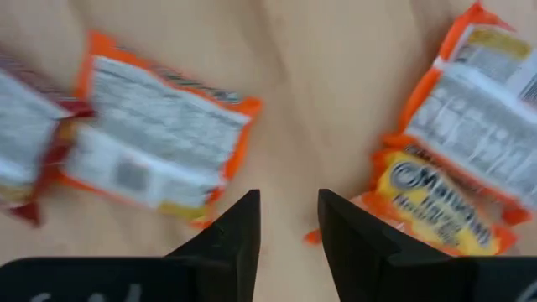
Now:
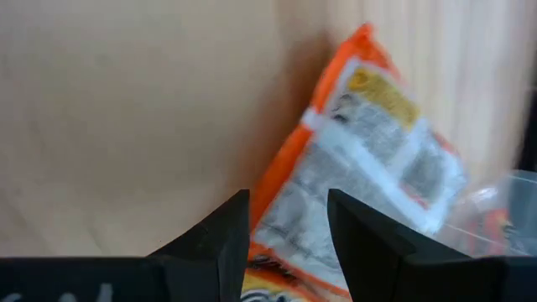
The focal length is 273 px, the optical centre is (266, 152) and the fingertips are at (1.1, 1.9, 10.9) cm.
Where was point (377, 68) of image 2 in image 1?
[490, 26]
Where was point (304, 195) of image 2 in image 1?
[438, 104]
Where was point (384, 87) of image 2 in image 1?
[496, 36]
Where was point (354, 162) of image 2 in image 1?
[474, 84]
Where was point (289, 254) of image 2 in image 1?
[428, 140]
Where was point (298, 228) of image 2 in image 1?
[435, 124]
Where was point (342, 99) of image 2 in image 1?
[463, 49]
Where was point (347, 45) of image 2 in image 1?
[464, 17]
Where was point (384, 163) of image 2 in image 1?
[502, 83]
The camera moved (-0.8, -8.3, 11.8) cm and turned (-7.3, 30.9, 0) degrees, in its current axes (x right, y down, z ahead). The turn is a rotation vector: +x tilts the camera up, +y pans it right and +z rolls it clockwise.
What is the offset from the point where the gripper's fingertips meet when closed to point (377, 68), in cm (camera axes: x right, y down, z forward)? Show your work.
Same point in image 1: (490, 26)
Lens distortion: small
Without the rotation = (490, 26) rotated by (7.3, -30.9, 0) degrees = (313, 16)
Shift in x = 313 − 377 = -64 px
Pixels from centre = 313 − 266 = 47 px
Depth = (focal length × move right − pixels from centre × move ahead) ÷ shift = (273 × (-0.8) − 47 × 11.8) ÷ (-64) = (-218.4 − 554.6) ÷ (-64) = -773 ÷ (-64) = 12.1 cm
Right of the camera = (x − centre x) × depth ÷ focal length = (377 − 266) × 12.1 ÷ 273 = 4.9 cm
Down from the camera = (y − centre y) × depth ÷ focal length = (68 − 152) × 12.1 ÷ 273 = -3.7 cm
Offset = (right, down, depth) − fingertips = (4.9, -3.7, 12.1) − (1.1, 1.9, 10.9) = (3.8, -5.6, 1.2) cm
Is that point where the fingertips would close? no
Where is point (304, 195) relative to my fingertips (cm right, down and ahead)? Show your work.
Same point in image 1: (438, 104)
Lens distortion: small
Without the rotation = (438, 104) rotated by (7.3, -30.9, 0) degrees = (274, 77)
Shift in y = 77 − 195 = -118 px
Pixels from centre = 77 − 152 = -75 px
Depth = (focal length × move down − pixels from centre × move ahead) ÷ shift = (273 × (-8.3) − (-75) × 11.8) ÷ (-118) = (-2265.9 − (-885)) ÷ (-118) = -1380.9 ÷ (-118) = 11.7 cm
Right of the camera = (x − centre x) × depth ÷ focal length = (304 − 266) × 11.7 ÷ 273 = 1.6 cm
Down from the camera = (y − centre y) × depth ÷ focal length = (195 − 152) × 11.7 ÷ 273 = 1.8 cm
Offset = (right, down, depth) − fingertips = (1.6, 1.8, 11.7) − (1.1, 1.9, 10.9) = (0.5, -0.1, 0.8) cm
Is that point where the fingertips would close? maybe
